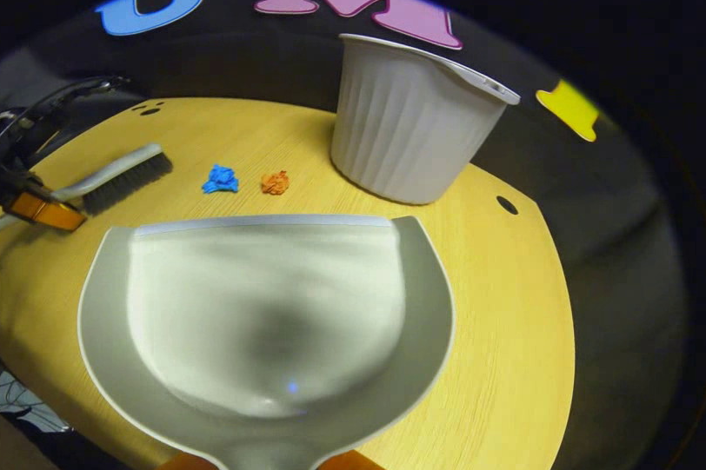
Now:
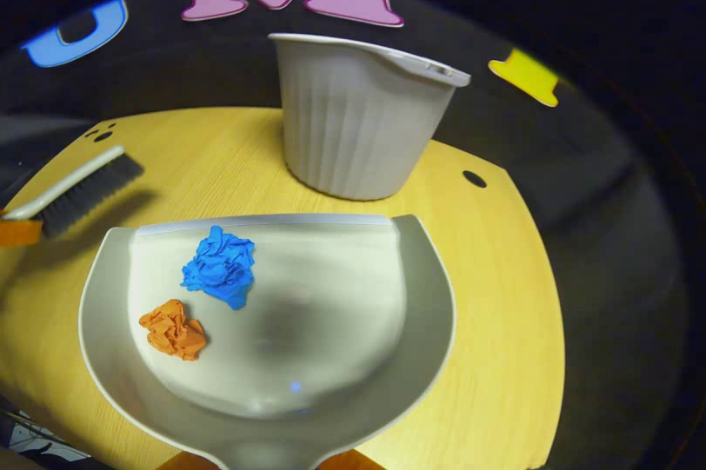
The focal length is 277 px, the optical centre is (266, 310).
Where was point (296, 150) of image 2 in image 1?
[345, 144]
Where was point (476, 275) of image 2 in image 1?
[502, 292]
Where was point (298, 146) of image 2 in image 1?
[349, 140]
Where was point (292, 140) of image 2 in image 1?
[343, 134]
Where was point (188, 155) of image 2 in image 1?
[233, 137]
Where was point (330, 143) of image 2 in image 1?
[382, 140]
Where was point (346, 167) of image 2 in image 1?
[392, 165]
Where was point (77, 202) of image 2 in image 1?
moved
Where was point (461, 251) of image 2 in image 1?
[489, 267]
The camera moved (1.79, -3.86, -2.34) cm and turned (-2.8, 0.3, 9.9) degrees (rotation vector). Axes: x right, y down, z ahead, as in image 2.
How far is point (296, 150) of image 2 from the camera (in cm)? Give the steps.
In image 1: (345, 144)
Lens distortion: too large to triangulate
Depth: about 29.7 cm
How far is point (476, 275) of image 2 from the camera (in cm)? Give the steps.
In image 1: (502, 292)
Lens distortion: too large to triangulate
Depth: about 28.0 cm
